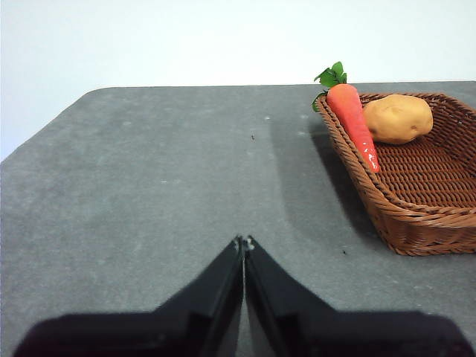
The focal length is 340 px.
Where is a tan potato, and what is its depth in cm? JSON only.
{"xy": [397, 118], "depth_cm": 41.7}
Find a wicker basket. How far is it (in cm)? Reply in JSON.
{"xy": [420, 197], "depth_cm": 34.6}
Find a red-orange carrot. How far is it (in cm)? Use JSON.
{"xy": [343, 100], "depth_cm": 42.9}
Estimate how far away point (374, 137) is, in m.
0.44
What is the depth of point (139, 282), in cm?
26.7
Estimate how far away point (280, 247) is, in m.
0.30
